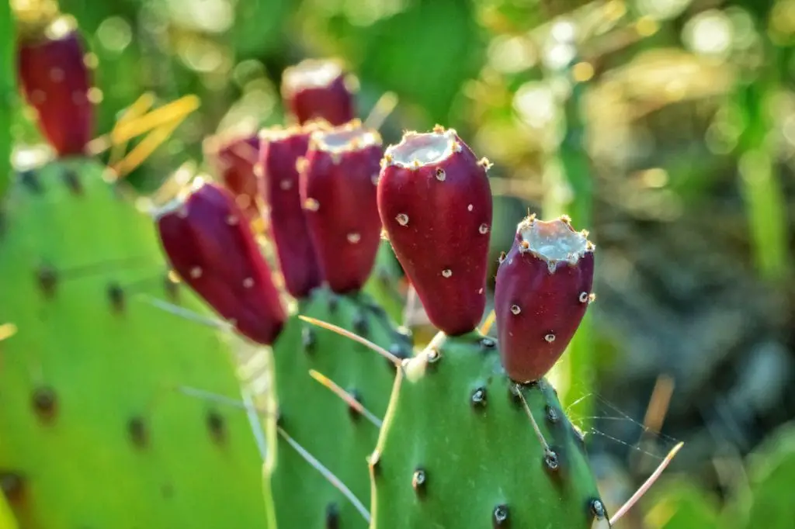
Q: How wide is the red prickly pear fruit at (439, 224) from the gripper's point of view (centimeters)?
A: Around 3 centimeters, I'd say.
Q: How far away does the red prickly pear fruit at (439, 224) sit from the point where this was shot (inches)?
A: About 17 inches from the camera.
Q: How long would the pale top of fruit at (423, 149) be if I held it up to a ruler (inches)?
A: Estimated 1 inch.
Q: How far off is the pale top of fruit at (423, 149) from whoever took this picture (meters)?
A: Its depth is about 0.43 meters.
